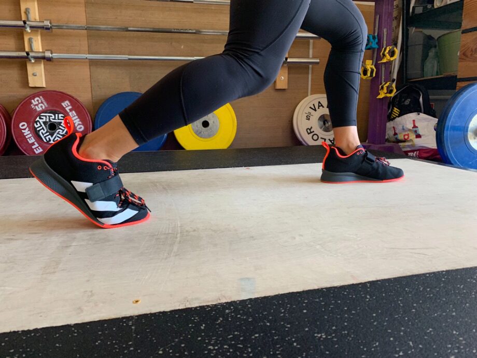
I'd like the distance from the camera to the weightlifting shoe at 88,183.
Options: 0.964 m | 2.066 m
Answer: 0.964 m
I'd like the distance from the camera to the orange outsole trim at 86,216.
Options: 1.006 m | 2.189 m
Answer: 1.006 m
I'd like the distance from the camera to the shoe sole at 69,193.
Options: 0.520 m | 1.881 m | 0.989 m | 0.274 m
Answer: 0.989 m
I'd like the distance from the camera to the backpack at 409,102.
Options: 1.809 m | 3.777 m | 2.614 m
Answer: 2.614 m
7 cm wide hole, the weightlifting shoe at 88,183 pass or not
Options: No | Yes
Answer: No
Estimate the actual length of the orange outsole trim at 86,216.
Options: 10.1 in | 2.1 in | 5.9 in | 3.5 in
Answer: 10.1 in
